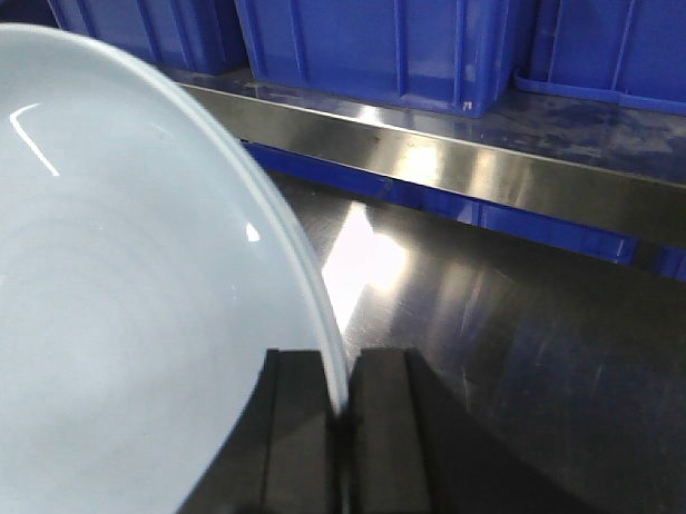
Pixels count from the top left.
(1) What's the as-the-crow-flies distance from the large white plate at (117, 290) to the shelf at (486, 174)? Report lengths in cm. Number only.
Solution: 42.7
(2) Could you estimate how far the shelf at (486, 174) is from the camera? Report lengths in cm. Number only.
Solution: 51.8
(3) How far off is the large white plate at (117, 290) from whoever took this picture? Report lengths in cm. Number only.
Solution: 14.7
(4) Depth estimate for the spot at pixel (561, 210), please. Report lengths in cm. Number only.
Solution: 48.8
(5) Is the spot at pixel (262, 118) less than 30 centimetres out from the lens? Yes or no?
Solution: No
